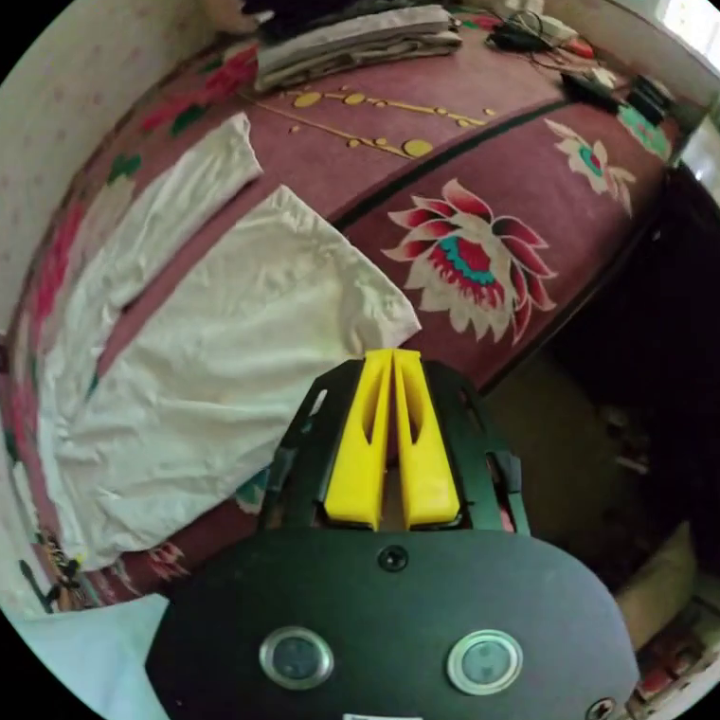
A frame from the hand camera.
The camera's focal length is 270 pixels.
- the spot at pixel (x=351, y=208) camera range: 289 millimetres.
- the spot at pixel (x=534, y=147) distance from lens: 251 millimetres.
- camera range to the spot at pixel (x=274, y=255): 289 millimetres.
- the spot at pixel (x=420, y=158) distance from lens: 280 millimetres.
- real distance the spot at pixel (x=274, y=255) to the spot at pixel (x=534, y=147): 388 millimetres.
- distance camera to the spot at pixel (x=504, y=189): 255 millimetres.
